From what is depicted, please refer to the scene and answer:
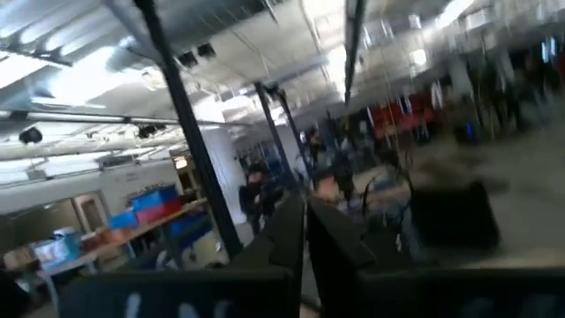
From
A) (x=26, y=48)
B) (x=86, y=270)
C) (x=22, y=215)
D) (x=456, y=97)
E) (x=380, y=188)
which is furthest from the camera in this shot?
(x=456, y=97)

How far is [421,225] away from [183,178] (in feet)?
13.28

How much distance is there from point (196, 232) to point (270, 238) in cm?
423.4

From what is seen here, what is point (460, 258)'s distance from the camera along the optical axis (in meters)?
2.17

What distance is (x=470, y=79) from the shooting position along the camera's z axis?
4719mm

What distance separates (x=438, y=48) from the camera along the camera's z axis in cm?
474.7

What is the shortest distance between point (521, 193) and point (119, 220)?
4578 mm

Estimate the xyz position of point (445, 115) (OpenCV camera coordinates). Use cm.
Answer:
(282.9, -72.2, 484.3)

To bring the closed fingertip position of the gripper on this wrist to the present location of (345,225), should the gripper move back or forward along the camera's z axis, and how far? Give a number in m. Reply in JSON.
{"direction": "back", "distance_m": 0.033}

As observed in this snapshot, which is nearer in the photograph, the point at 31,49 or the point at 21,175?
the point at 31,49

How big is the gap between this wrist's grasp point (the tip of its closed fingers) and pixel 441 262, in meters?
2.54

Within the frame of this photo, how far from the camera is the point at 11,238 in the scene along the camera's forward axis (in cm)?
399.2

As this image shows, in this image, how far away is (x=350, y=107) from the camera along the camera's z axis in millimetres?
4894

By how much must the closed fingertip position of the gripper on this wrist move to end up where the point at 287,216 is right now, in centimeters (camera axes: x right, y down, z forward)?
(-0.9, -0.1, -2.7)

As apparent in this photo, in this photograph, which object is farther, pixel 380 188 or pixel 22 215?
pixel 22 215

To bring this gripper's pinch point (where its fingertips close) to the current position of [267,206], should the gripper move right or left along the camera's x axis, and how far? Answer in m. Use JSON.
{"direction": "left", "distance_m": 0.114}

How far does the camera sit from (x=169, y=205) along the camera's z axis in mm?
3868

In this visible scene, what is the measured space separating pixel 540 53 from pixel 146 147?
6.73m

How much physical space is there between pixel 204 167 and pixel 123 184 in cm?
487.0

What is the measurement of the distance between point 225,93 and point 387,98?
2.80 m

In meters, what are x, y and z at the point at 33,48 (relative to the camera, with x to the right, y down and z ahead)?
(-2.028, -0.894, 2.300)

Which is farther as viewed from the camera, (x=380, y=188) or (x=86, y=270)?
(x=86, y=270)

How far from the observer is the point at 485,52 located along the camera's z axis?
182.26 inches

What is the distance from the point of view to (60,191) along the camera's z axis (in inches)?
173.90

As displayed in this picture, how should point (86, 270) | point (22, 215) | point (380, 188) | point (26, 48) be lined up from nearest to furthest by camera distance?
1. point (380, 188)
2. point (26, 48)
3. point (86, 270)
4. point (22, 215)

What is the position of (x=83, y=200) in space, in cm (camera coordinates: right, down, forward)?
(-322.0, 71.2, 457.5)

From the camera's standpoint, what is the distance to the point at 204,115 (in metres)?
4.70
